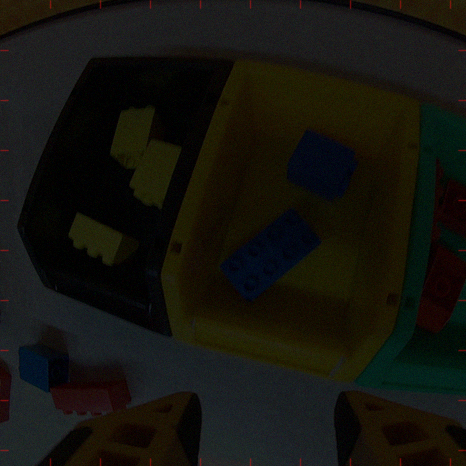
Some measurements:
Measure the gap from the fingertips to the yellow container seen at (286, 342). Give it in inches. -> Looks like 3.8 inches.
